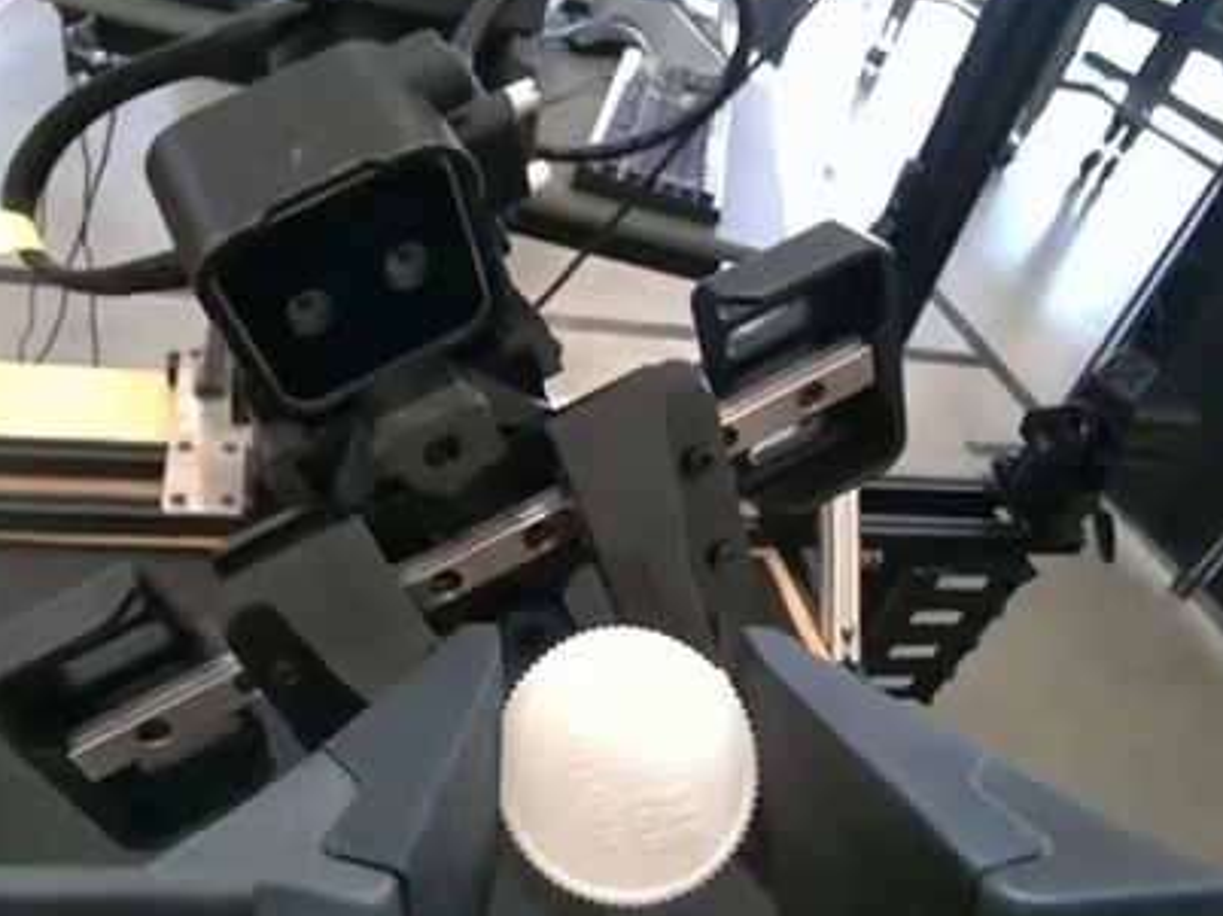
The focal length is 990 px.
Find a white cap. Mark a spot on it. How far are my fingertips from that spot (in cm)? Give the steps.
Where the fingertips would meet: at (619, 684), depth ≈ 11.0 cm
White cap: at (625, 747), depth ≈ 9.1 cm
Ahead = object depth − fingertip depth = 9.1 − 11.0 = -1.9 cm
Right of the fingertips ≈ -0.1 cm
Down from the fingertips ≈ 0.3 cm
Distance = √(ahead² + right² + down²) = √((-1.9)² + (-0.1)² + 0.3²) = 1.9 cm
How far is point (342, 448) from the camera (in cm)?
17.6
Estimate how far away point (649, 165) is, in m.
1.02
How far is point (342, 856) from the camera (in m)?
0.06
